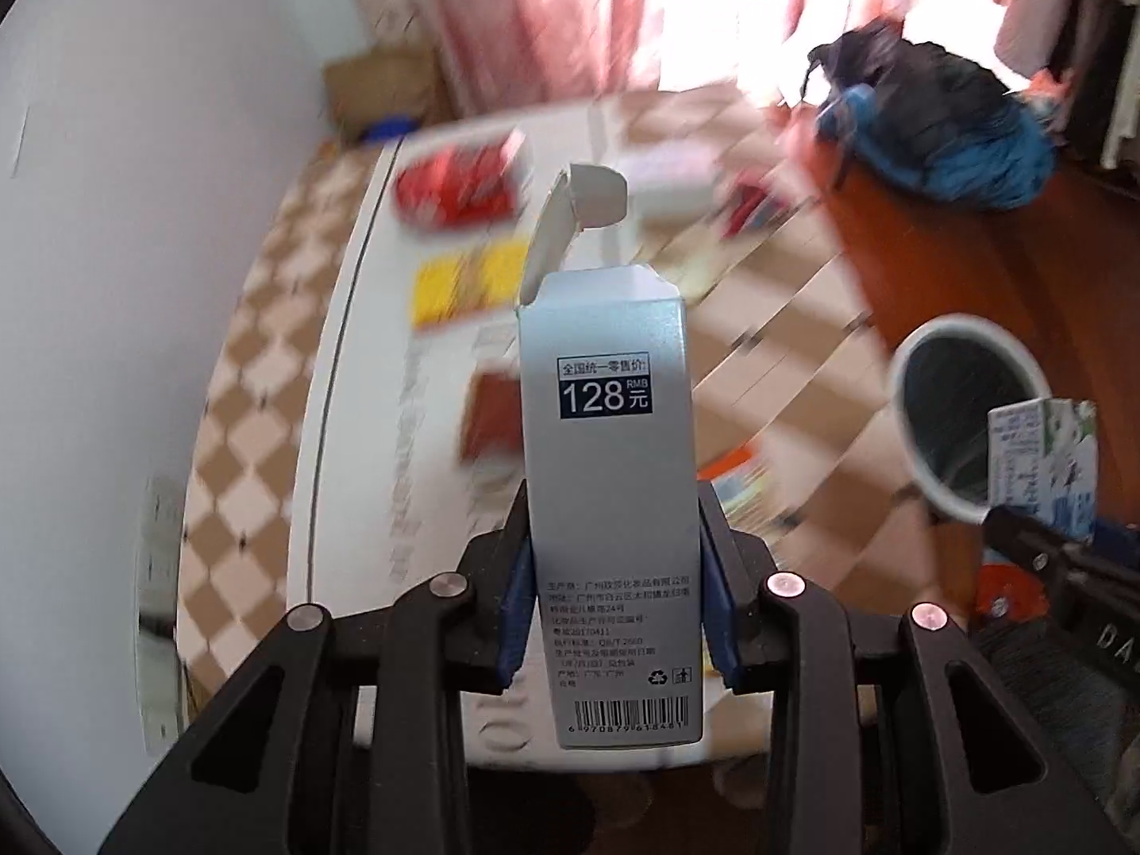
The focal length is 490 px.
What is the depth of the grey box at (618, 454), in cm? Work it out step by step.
Physical size ≈ 3.4 cm
Edge pixels: (525, 461), (694, 450)
Size in the image = √((694 - 525)² + (461 - 450)²) = 169 px
Depth = focal length × physical size / size in the image = 490 × 3.4 / 169 = 9.9 cm
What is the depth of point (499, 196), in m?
0.39
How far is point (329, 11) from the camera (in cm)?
79.7
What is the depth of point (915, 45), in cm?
77.6
